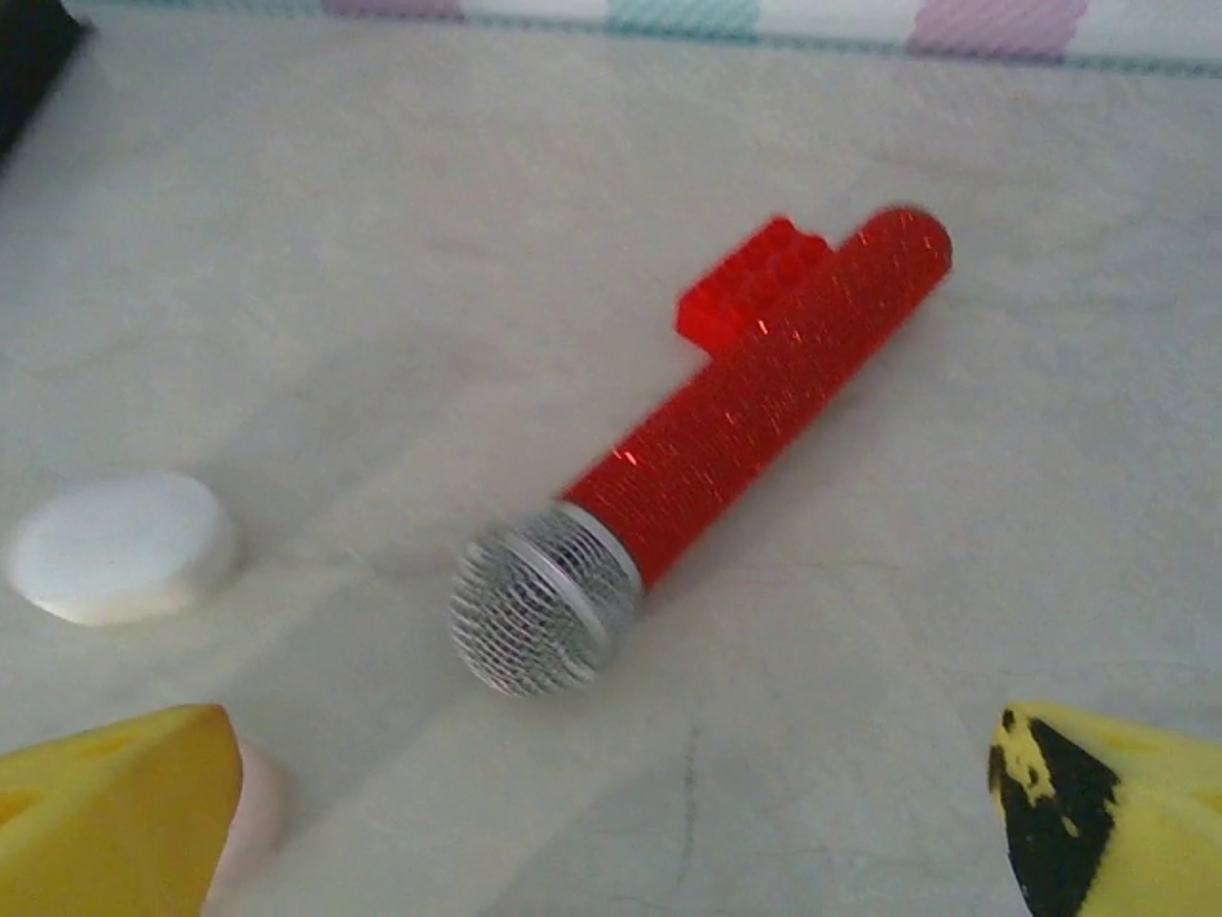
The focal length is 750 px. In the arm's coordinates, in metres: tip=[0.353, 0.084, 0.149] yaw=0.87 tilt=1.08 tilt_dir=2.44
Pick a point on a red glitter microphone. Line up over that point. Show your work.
Red glitter microphone: pixel (548, 591)
Going straight down, the gripper lands at: (612, 875)
Offset right in the image ≈ -0.016 m
Offset up in the image ≈ 0.057 m
Image right, in the arm's axes = (cos(yaw), sin(yaw)) = (cos(0.87), sin(0.87)) = (0.645, 0.764)
Image up, in the arm's axes = (-sin(yaw), cos(yaw)) = (-0.764, 0.645)
Move = offset right * image right + offset up * image up = -0.016 * (0.645, 0.764) + 0.057 * (-0.764, 0.645) = (-0.054, 0.025) m
Target = tip + move = (0.353, 0.084) + (-0.054, 0.025) = (0.299, 0.109) m
Distance to move = sqrt((-0.054)^2 + 0.025^2) = 0.060 m
Already lined up (within 0.02 m)? 0.060 >= 0.02, so no
